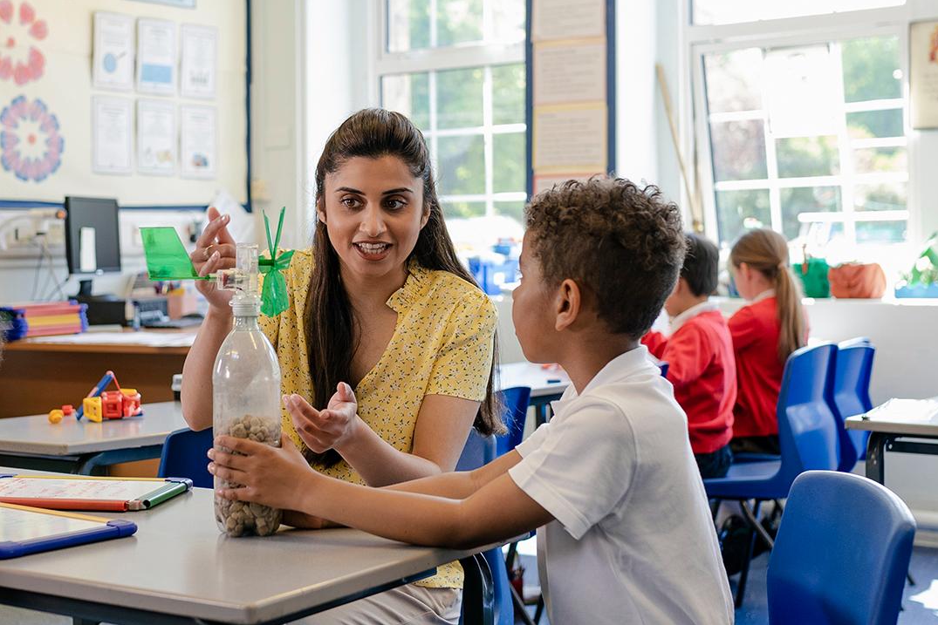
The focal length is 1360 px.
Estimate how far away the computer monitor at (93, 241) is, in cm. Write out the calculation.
Endpoints: (93, 197), (93, 274)
Actual span ≈ 31.8 cm
Span in the image = 274 − 197 = 77 px
Depth = focal length × actual span / span in the image = 1360 × 31.8 / 77 = 561.7 cm
